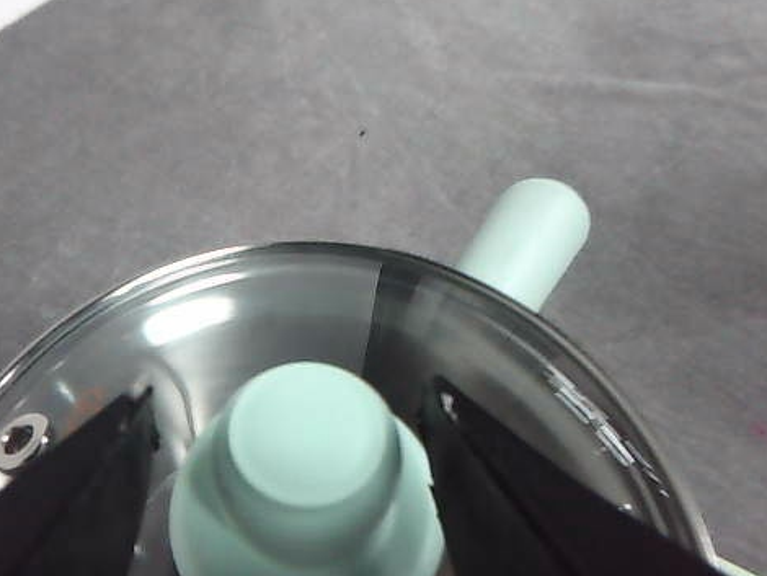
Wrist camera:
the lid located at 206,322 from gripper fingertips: 8 cm
